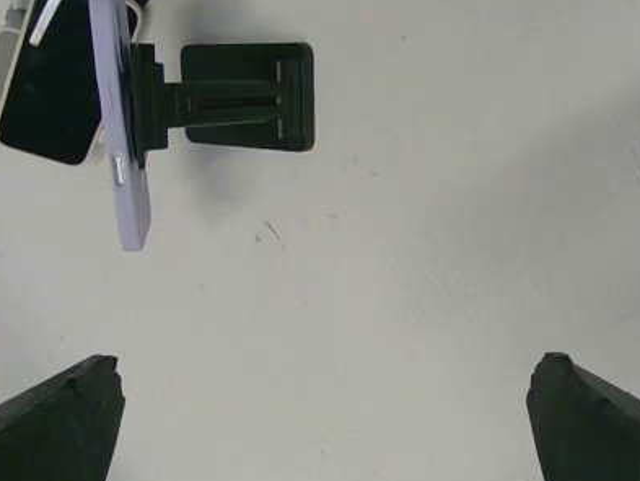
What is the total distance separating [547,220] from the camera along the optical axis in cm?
39.1

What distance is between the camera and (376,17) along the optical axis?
428 millimetres

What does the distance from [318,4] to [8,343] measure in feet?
1.777

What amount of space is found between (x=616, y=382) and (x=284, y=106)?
261 millimetres

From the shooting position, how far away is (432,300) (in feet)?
1.460

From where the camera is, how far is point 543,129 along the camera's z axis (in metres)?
0.382

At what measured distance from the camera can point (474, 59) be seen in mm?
396

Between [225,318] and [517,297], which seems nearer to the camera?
[517,297]

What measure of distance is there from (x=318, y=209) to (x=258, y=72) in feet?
0.332

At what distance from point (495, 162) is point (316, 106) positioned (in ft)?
0.422

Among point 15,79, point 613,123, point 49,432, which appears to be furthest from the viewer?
point 15,79

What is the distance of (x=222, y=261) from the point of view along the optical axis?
551 millimetres

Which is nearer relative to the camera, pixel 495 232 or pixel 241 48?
pixel 495 232

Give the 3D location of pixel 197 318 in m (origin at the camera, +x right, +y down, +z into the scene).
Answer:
(-0.101, 0.065, 0.583)

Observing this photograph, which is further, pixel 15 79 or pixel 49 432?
pixel 15 79

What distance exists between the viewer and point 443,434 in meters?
0.462

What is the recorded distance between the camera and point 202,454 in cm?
62.0

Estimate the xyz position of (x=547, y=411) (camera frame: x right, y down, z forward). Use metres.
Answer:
(0.044, 0.033, 0.133)

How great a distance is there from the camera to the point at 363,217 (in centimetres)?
46.4

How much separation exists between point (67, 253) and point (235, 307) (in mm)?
212

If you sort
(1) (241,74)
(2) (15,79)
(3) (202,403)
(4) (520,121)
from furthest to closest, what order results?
(3) (202,403) → (2) (15,79) → (1) (241,74) → (4) (520,121)

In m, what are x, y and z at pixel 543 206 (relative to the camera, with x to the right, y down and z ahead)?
(0.125, -0.019, 0.391)

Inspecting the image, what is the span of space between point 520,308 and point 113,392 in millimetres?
313
